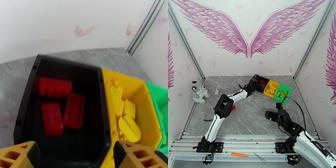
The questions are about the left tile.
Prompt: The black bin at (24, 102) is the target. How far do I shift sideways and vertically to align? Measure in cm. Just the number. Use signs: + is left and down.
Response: [6.9, -0.6]

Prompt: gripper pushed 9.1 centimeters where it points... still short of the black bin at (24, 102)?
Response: No

